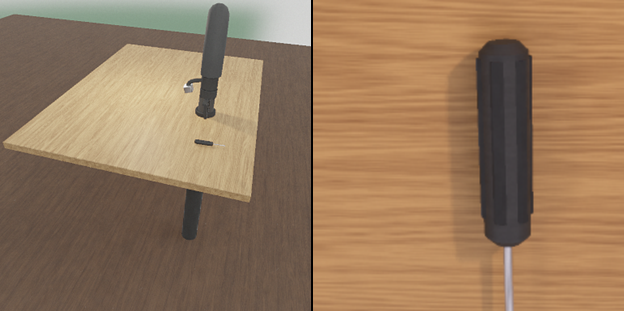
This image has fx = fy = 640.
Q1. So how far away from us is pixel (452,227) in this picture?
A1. Approximately 236 millimeters

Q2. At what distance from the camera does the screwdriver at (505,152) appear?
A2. Approximately 209 millimeters

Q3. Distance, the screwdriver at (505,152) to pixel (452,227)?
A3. Approximately 42 millimeters

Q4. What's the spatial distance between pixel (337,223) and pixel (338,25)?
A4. Approximately 72 millimeters

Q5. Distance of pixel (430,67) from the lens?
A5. Approximately 215 millimeters

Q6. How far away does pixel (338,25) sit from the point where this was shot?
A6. Approximately 210 millimeters

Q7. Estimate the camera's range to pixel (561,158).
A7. Approximately 228 millimeters

